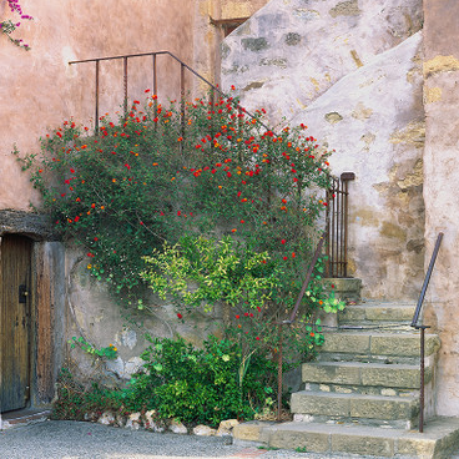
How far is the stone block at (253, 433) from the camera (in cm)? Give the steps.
Opposite edges: (234, 425), (269, 426)
Physical span ≈ 27.6 cm
Apparent span = sqrt((269 - 234)^2 + (426 - 425)^2) = 35 px
Focal length ≈ 770 px
Depth = focal length * physical span / apparent span = 770 * 27.6 / 35 = 607.2 cm
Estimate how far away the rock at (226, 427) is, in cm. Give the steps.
Opposite edges: (219, 423), (239, 423)
Physical span ≈ 17.3 cm
Apparent span = 239 - 219 = 20 px
Depth = focal length * physical span / apparent span = 770 * 17.3 / 20 = 666.0 cm
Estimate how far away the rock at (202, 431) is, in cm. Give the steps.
Opposite edges: (192, 429), (216, 431)
Physical span ≈ 20.7 cm
Apparent span = sqrt((216 - 192)^2 + (431 - 429)^2) = 24 px
Depth = focal length * physical span / apparent span = 770 * 20.7 / 24 = 664.1 cm
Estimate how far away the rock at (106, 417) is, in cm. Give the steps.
Opposite edges: (97, 420), (115, 420)
Physical span ≈ 17.4 cm
Apparent span = 115 - 97 = 18 px
Depth = focal length * physical span / apparent span = 770 * 17.4 / 18 = 744.3 cm
